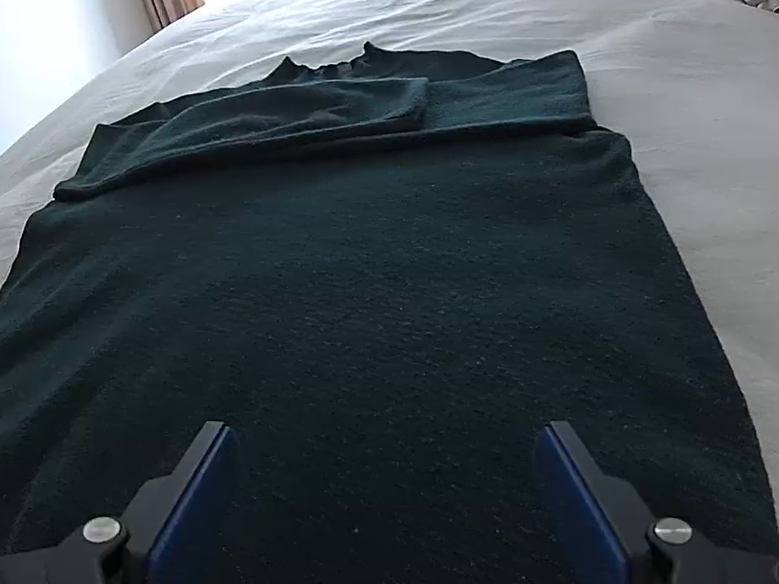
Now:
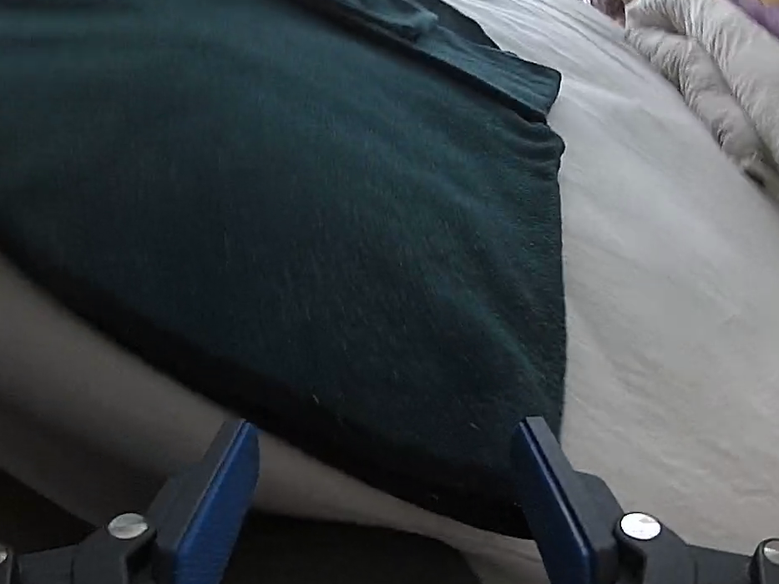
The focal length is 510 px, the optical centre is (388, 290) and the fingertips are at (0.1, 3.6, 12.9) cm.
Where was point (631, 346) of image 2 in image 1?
out of view
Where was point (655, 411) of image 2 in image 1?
out of view
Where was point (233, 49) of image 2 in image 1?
[252, 270]
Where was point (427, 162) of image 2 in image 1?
[512, 274]
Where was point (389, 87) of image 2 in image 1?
[428, 201]
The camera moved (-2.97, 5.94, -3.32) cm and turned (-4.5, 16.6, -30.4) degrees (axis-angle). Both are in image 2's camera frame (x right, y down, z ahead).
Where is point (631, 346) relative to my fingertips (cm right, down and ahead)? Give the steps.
Match in image 1: out of view, so can't triangulate
Depth by eye ~ 26.0 cm
Right of the camera ~ 13.6 cm
Down from the camera ~ 3.1 cm
Offset = (right, down, depth) - fingertips = (13.6, 3.1, 26.0) - (0.1, 3.6, 12.9) = (13.5, -0.5, 13.1) cm
If I closed now, would that point be between the fingertips? no
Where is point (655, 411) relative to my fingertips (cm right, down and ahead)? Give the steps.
Match in image 1: out of view, so can't triangulate
Depth by eye ~ 23.5 cm
Right of the camera ~ 14.0 cm
Down from the camera ~ 6.3 cm
Offset = (right, down, depth) - fingertips = (14.0, 6.3, 23.5) - (0.1, 3.6, 12.9) = (13.9, 2.7, 10.6) cm
If I closed now, would that point be between the fingertips? no
